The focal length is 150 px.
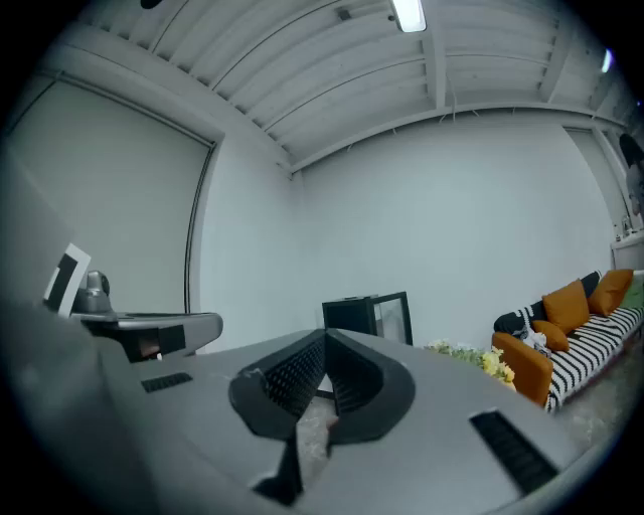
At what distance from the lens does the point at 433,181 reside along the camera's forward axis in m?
1.16

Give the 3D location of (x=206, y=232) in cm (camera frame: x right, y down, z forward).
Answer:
(-76.7, -15.1, 82.0)

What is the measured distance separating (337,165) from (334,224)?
0.77m

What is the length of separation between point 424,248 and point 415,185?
61.0 cm

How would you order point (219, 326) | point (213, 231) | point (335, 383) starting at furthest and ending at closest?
point (213, 231)
point (219, 326)
point (335, 383)

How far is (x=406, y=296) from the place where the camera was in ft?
3.51

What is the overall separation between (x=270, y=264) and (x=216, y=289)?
1.692 feet

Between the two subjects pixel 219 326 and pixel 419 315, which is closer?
pixel 219 326

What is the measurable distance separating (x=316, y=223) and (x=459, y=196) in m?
1.45

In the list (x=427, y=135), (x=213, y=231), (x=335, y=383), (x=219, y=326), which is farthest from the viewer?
(x=427, y=135)

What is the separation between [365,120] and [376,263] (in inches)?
62.76

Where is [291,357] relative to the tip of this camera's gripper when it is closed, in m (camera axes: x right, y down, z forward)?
(-0.011, -0.002, -0.038)

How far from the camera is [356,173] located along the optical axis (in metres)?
1.54

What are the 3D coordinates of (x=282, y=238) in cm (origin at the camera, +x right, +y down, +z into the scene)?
(-44.8, -17.7, 148.9)

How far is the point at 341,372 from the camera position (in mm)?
84

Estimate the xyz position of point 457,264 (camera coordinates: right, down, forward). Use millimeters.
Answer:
(1051, 61, 1008)

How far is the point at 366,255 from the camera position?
1.38 metres

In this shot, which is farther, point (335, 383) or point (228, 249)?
point (228, 249)

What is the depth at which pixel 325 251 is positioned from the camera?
5.203 ft

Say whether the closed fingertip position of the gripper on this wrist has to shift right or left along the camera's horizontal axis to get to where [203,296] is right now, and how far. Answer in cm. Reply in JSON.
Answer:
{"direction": "left", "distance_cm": 71.3}

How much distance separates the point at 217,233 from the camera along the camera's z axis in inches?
35.08

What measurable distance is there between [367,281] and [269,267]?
0.88m

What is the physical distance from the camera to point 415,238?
1.19 m

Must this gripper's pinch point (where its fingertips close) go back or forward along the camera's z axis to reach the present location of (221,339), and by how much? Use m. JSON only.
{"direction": "forward", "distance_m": 0.652}

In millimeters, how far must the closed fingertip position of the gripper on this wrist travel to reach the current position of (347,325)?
1025

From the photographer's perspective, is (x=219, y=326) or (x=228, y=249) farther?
(x=228, y=249)

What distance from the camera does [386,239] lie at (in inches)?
51.53
